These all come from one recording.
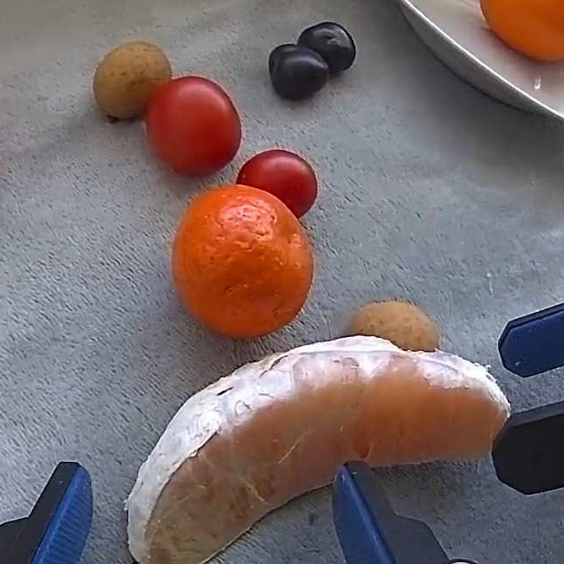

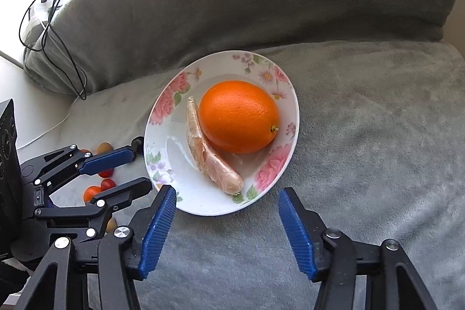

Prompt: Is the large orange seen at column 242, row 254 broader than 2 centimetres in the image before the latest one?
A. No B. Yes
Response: B

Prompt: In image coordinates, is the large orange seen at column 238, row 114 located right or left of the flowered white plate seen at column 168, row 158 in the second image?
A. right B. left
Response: A

